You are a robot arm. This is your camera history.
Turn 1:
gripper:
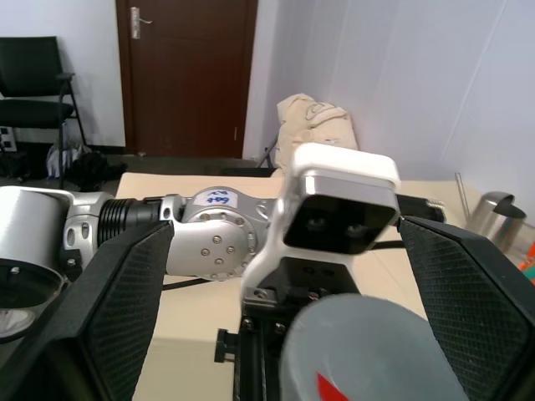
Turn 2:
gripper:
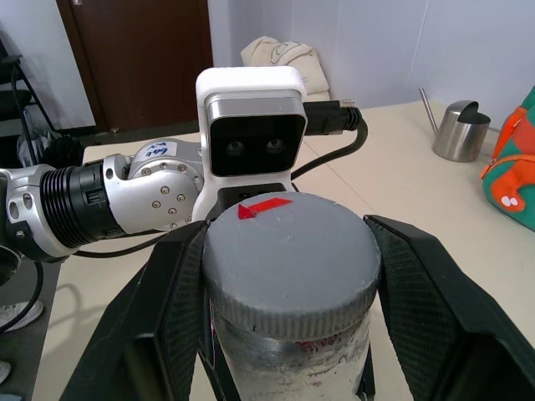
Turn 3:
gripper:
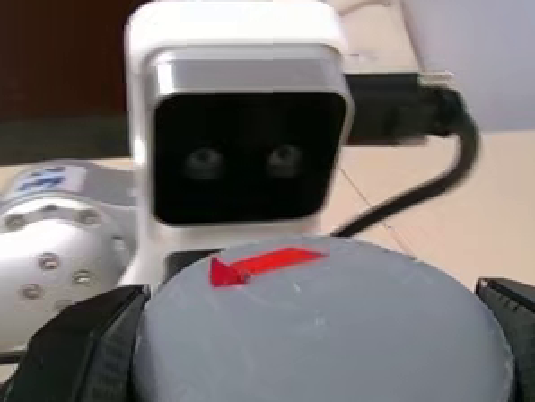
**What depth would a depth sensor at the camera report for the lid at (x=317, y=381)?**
8.0 cm

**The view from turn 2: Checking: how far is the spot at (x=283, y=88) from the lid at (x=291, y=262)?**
8.1 cm

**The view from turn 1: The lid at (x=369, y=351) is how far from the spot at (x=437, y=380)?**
1.8 cm

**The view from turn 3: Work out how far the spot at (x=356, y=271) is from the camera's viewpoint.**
10.1 cm

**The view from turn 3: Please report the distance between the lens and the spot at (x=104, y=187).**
23.5 cm

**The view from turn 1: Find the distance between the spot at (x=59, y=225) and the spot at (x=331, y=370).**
19.9 cm

